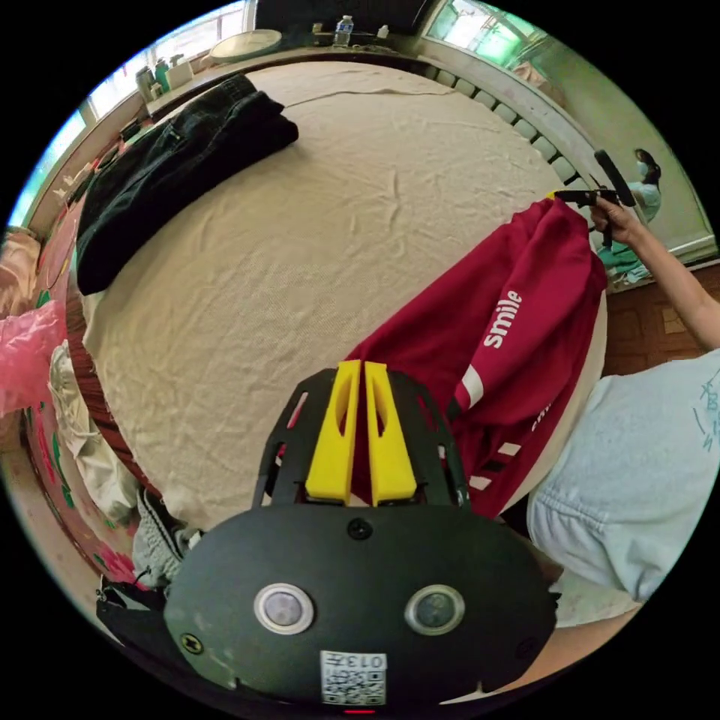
the surface at (384,498) camera depth = 6.1 cm
the surface at (327,517) camera depth = 4.8 cm
the surface at (502,279) camera depth = 20.0 cm
